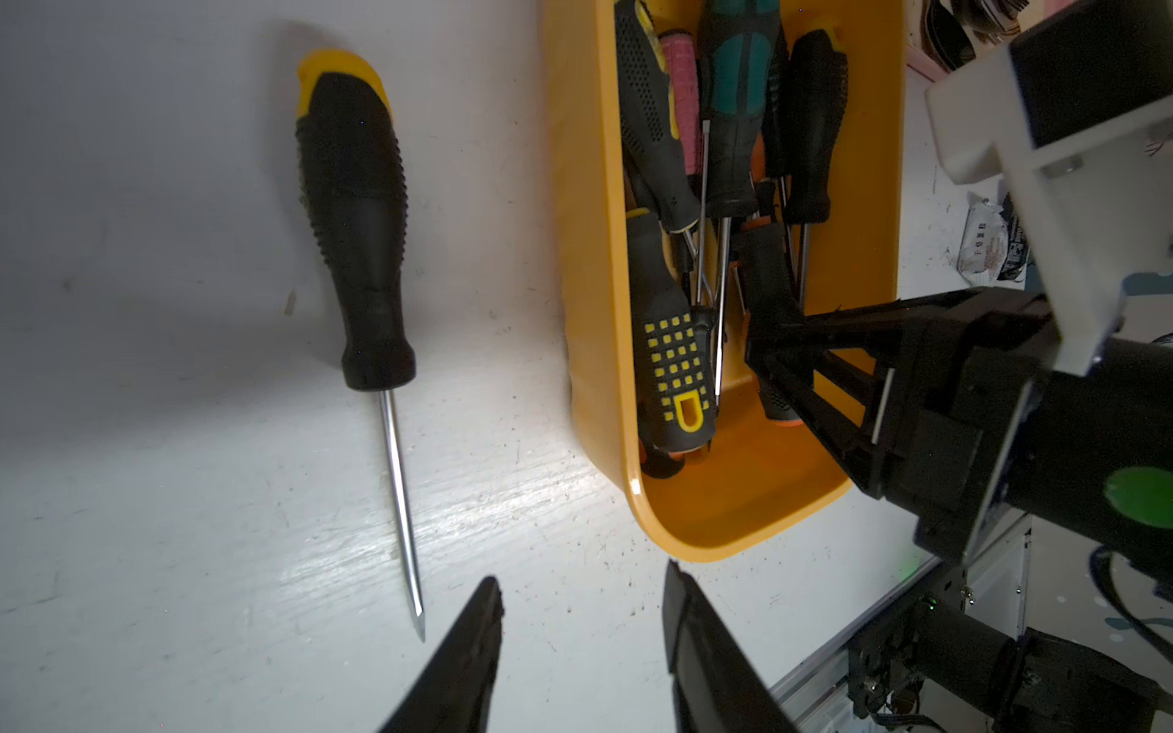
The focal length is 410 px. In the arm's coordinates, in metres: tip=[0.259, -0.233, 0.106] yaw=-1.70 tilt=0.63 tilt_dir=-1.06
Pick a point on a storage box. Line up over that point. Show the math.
Storage box: at (767, 497)
Where the gripper would land: (474, 465)
Offset right in the image ≈ 0.119 m
Offset up in the image ≈ -0.019 m
Image right, in the arm's axes = (cos(yaw), sin(yaw)) = (cos(-1.70), sin(-1.70)) = (-0.129, -0.992)
Image up, in the arm's axes = (-sin(yaw), cos(yaw)) = (0.992, -0.129)
Move = offset right × image right + offset up × image up = 0.119 × (-0.129, -0.992) + (-0.019) × (0.992, -0.129) = (-0.034, -0.116) m
Goal = tip + move = (0.259, -0.233) + (-0.034, -0.116) = (0.225, -0.349) m
Distance to move = √((-0.034)² + (-0.116)²) = 0.121 m
Lined up before moving (within 0.02 m)? 0.121 ≥ 0.02, so no
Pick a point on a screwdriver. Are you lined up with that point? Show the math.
Screwdriver: at (348, 146)
Where the gripper would land: (474, 465)
Offset right in the image ≈ -0.040 m
Offset up in the image ≈ 0.105 m
Image right, in the arm's axes = (cos(yaw), sin(yaw)) = (cos(-1.70), sin(-1.70)) = (-0.129, -0.992)
Image up, in the arm's axes = (-sin(yaw), cos(yaw)) = (0.992, -0.129)
Move = offset right × image right + offset up × image up = -0.040 × (-0.129, -0.992) + 0.105 × (0.992, -0.129) = (0.109, 0.026) m
Goal = tip + move = (0.259, -0.233) + (0.109, 0.026) = (0.368, -0.207) m
Distance to move = √(0.109² + 0.026²) = 0.112 m
Lined up (within 0.02 m)? 0.112 ≥ 0.02, so no
